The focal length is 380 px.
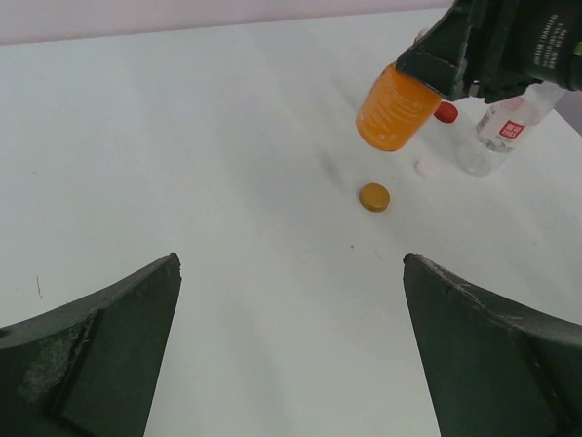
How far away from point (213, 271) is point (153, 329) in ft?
0.985

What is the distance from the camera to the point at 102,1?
55.1 cm

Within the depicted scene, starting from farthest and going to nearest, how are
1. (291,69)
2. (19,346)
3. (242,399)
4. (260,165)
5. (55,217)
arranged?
(291,69) → (260,165) → (55,217) → (242,399) → (19,346)

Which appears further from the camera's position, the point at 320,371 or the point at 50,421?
the point at 320,371

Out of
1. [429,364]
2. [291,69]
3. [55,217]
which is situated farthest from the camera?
[291,69]

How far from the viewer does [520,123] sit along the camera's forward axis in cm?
48.1

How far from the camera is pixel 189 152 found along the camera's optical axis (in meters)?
0.496

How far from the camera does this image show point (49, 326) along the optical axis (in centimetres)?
8.0

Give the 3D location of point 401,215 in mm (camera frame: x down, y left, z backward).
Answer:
(-5, -146, -504)

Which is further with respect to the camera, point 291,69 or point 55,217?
point 291,69

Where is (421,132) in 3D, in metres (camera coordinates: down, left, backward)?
(-0.137, -0.207, -0.598)

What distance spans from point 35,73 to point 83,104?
0.088 m

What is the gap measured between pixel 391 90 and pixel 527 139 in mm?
420

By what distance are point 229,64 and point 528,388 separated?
0.616 m

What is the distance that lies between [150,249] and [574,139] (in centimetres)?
72.2

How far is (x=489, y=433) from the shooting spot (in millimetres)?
84

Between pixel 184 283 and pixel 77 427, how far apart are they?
0.333 metres

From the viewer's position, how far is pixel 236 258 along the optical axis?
430 millimetres

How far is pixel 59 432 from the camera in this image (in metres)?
0.076

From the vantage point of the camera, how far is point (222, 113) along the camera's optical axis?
54.2 centimetres

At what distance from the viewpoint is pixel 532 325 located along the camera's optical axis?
77 millimetres

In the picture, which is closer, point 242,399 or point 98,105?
point 242,399

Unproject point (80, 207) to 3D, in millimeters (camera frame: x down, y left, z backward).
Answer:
(-13, 237, -429)
